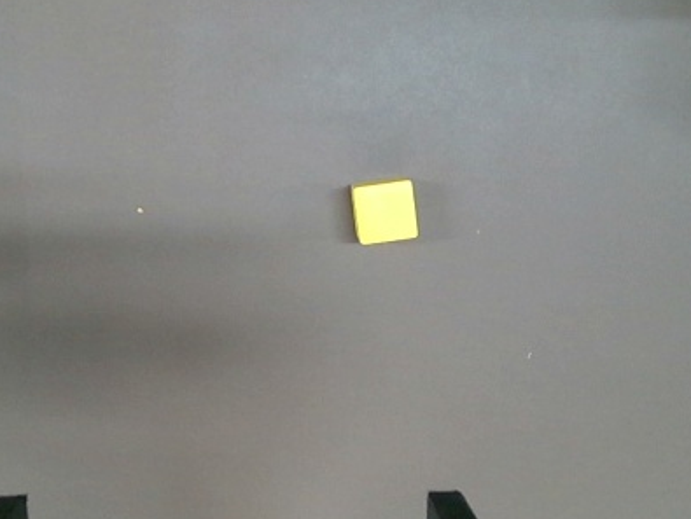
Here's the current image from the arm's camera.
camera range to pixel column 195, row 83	59.8 cm.
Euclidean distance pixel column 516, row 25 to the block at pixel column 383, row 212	20.4 cm.
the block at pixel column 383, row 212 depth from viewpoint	57.8 cm.
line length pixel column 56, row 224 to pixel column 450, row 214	36.7 cm.
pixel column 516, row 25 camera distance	60.6 cm.
